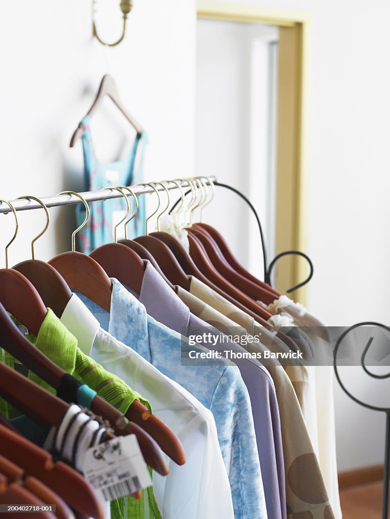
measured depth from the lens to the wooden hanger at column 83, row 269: 120.7 cm
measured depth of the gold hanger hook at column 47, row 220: 114.7 cm
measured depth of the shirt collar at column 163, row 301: 121.8 cm
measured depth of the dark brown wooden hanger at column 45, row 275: 112.8 cm
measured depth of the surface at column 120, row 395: 99.4 cm
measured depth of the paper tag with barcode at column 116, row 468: 88.1 cm
